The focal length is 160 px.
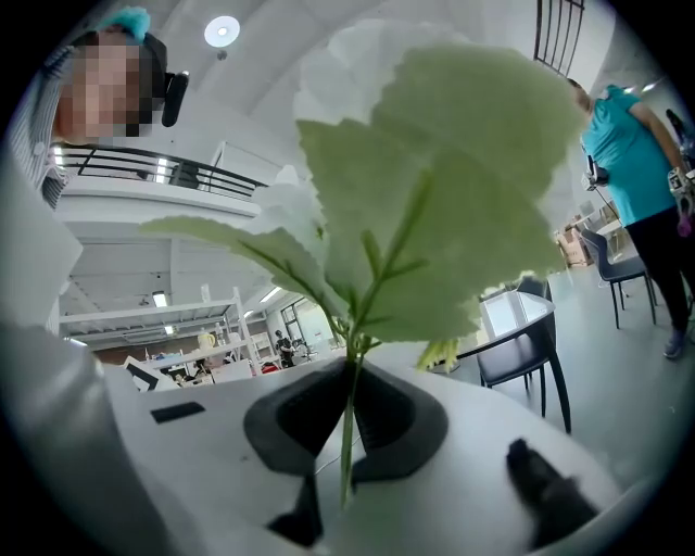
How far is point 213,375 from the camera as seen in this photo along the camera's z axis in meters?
1.167

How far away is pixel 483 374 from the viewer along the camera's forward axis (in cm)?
71.5

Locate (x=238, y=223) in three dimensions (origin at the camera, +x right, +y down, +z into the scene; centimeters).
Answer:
(-163.6, -79.3, 207.5)

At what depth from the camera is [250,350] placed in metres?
1.447

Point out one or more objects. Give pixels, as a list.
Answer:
- thin green stem (349, 429)

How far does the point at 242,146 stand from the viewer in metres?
3.105

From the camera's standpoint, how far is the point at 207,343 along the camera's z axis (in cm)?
122.6

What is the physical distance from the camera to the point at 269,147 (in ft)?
11.945

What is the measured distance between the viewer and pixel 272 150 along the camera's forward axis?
3.711 meters

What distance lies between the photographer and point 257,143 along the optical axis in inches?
132.84

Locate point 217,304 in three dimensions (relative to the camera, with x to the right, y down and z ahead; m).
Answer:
(-1.383, 0.282, 1.437)
